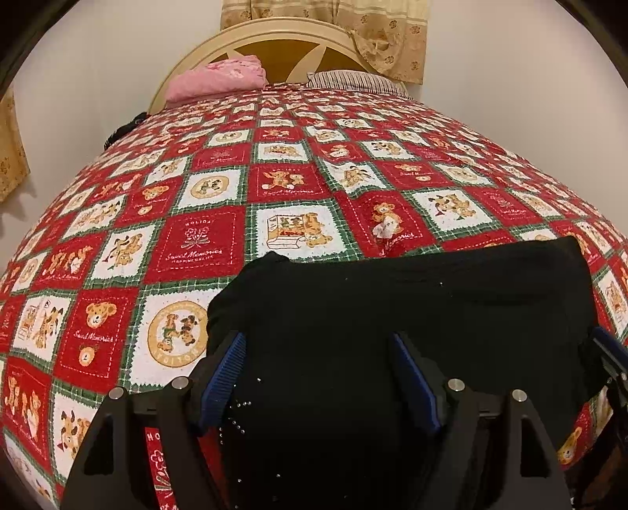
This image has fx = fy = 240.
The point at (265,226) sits 21.4 cm from the camera.
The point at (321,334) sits 11.3 cm from the camera.
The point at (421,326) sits 11.0 cm from the camera.
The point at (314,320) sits 11.7 cm from the camera.
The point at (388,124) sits 50.3 cm from the camera.
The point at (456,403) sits 5.8 cm from the camera.
